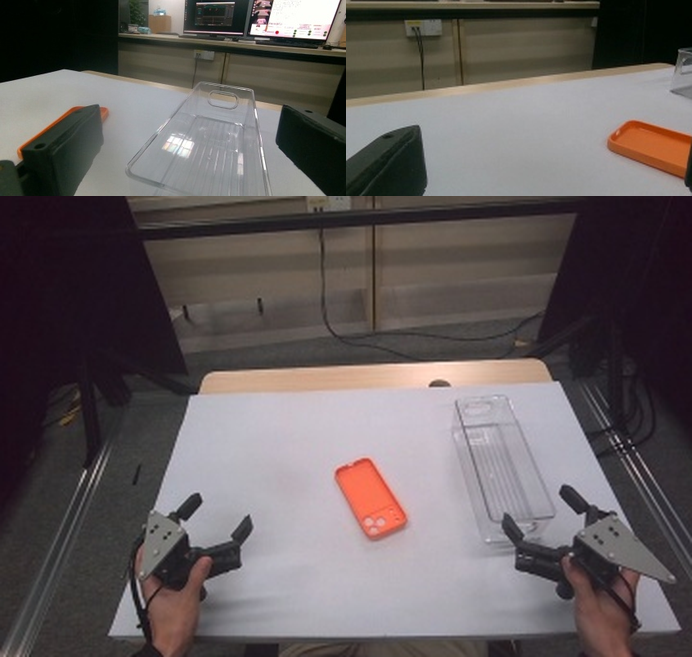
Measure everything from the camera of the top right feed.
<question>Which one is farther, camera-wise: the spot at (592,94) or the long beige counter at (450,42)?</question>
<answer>long beige counter at (450,42)</answer>
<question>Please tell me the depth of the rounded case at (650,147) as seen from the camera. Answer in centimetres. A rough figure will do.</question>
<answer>29</answer>
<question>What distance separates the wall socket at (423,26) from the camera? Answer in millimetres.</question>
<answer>1349</answer>
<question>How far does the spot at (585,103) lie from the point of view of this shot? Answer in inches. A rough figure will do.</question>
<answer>16</answer>
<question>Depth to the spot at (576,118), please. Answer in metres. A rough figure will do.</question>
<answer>0.36</answer>
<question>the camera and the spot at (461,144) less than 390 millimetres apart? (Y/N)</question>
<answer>Y.</answer>
